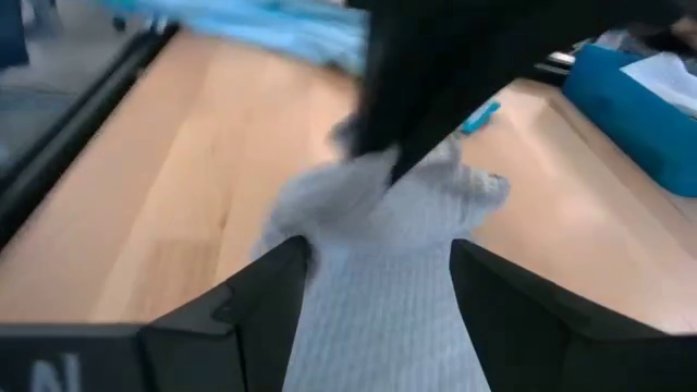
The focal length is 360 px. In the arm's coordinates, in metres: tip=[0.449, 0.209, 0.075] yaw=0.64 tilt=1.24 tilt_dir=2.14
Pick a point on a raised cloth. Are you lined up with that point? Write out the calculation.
Raised cloth: pixel (380, 316)
Spot straight below the gripper: (339, 368)
Gap right in the image: about 0.021 m
Gap up in the image: about 0.028 m
Image right, in the arm's axes = (cos(yaw), sin(yaw)) = (cos(0.64), sin(0.64)) = (0.802, 0.597)
Image up, in the arm's axes = (-sin(yaw), cos(yaw)) = (-0.597, 0.802)
Move = gap right * image right + gap up * image up = 0.021 * (0.802, 0.597) + 0.028 * (-0.597, 0.802) = (0.000, 0.035) m
New position = tip + move = (0.449, 0.209) + (0.000, 0.035) = (0.449, 0.244) m
Length of the move = sqrt(0.000^2 + 0.035^2) = 0.035 m
Lined up (within 0.02 m)? 0.035 >= 0.02, so no
